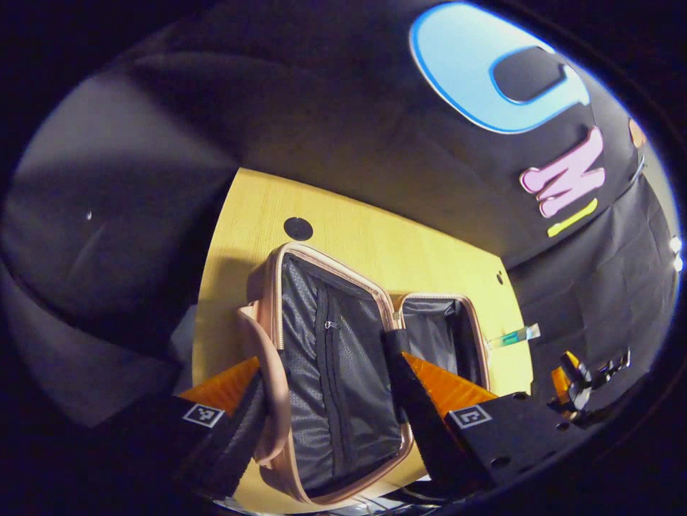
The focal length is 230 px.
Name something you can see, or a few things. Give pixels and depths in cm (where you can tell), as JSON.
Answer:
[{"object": "pink suitcase", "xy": [340, 358]}, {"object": "bottle", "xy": [512, 335], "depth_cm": 49.3}, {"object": "pink handle", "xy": [274, 387], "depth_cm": 10.3}]

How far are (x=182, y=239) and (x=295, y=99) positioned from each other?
17.98 inches

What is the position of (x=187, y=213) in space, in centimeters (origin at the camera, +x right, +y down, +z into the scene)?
(-35.4, -11.6, 43.2)

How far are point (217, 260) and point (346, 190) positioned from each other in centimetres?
29.9

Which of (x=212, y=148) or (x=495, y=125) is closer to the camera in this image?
(x=495, y=125)

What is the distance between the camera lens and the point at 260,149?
1.091 feet

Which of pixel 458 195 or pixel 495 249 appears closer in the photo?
pixel 458 195

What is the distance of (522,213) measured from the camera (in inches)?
19.27

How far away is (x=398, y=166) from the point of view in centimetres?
37.0

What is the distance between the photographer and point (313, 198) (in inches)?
18.97

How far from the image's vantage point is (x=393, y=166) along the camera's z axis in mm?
371

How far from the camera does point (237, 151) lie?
33.2 centimetres

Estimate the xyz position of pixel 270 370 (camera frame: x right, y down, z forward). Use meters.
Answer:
(-0.041, 0.070, 0.111)

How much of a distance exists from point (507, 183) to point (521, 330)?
1.464ft

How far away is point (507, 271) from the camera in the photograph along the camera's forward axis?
43.25 inches

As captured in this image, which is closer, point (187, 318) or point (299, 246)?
point (299, 246)

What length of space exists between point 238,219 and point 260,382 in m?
0.341

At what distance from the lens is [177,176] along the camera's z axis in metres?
0.329
